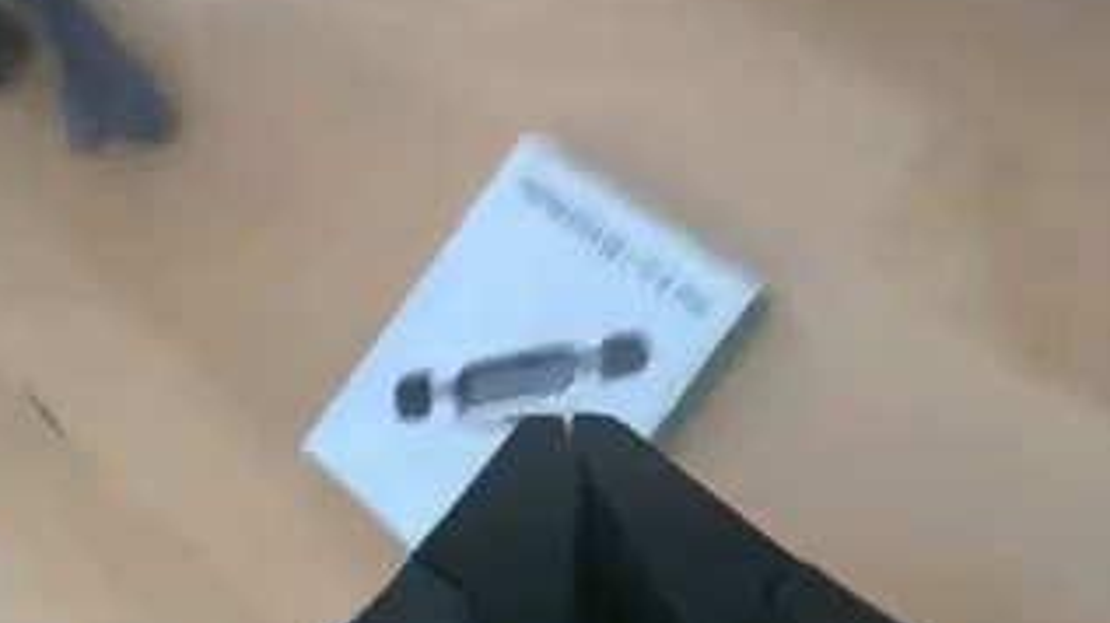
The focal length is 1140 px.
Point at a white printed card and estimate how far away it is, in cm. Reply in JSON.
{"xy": [551, 334], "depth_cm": 31.3}
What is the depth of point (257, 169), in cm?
38.1
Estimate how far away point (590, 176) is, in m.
0.334
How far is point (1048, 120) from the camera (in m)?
0.287
